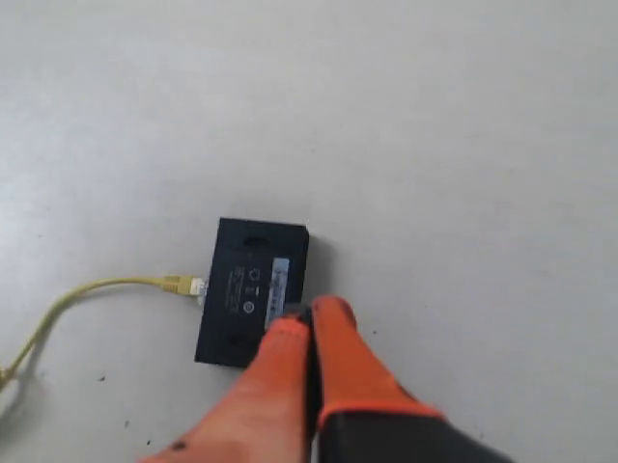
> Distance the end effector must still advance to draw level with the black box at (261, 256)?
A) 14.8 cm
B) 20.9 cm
A)
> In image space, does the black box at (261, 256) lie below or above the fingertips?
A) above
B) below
A)
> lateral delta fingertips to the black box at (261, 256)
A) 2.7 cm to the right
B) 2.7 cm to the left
B)
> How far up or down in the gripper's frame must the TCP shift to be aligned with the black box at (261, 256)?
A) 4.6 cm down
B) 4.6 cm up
A)
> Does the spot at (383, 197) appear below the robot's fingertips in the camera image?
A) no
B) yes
A)
